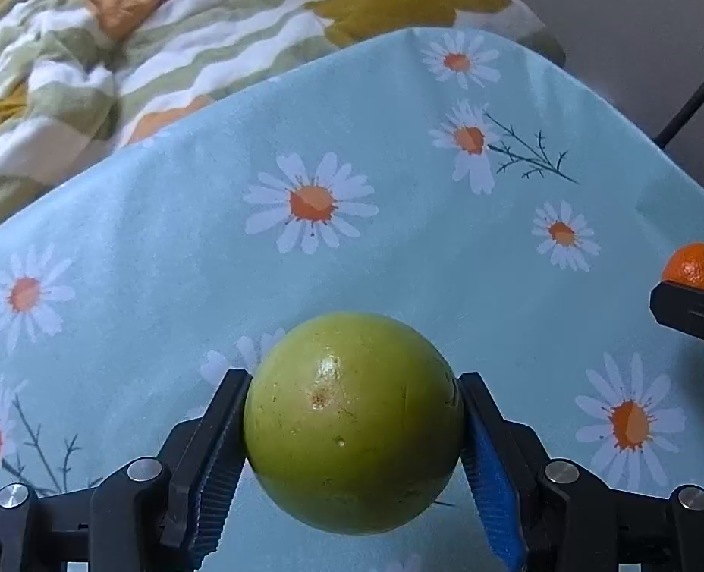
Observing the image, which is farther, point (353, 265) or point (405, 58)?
point (405, 58)

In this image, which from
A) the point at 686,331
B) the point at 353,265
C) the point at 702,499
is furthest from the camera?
the point at 353,265

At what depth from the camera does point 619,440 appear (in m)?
0.174

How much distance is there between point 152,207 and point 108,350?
74 millimetres

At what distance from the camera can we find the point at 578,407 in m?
0.180

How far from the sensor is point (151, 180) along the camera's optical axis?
21.9cm

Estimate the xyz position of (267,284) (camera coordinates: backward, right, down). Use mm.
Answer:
(-197, -36, -1)

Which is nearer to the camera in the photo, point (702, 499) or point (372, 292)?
point (702, 499)

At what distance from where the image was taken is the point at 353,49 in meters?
0.280

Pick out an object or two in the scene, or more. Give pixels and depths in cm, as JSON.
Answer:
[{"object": "green fruit", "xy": [352, 422], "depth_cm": 8.5}, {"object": "daisy tablecloth", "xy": [174, 252], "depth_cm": 20.1}]

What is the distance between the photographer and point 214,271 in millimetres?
198

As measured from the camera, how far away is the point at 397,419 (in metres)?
0.087

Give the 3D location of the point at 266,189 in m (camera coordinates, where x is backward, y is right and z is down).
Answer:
(-0.221, -0.041, -0.047)

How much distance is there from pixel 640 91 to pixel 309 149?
0.637 m

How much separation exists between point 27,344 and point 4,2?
86.9 centimetres

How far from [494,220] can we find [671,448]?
14.4cm

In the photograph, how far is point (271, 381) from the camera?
94 mm

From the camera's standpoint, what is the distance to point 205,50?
542 millimetres
